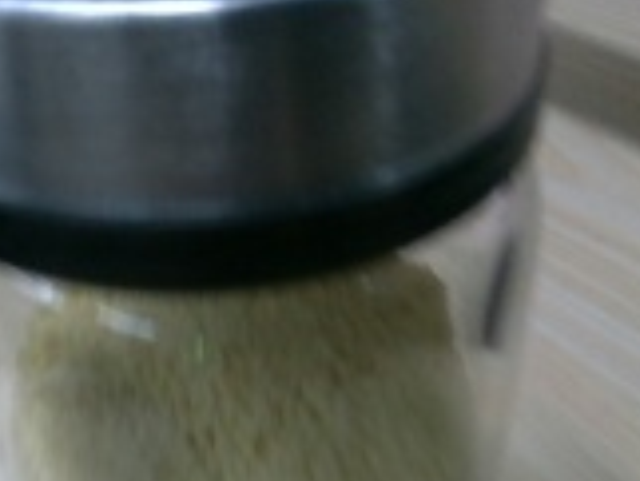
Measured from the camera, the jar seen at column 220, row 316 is 99 mm away.
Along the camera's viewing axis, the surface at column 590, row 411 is 234 mm out.
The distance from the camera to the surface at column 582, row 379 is 243 mm.
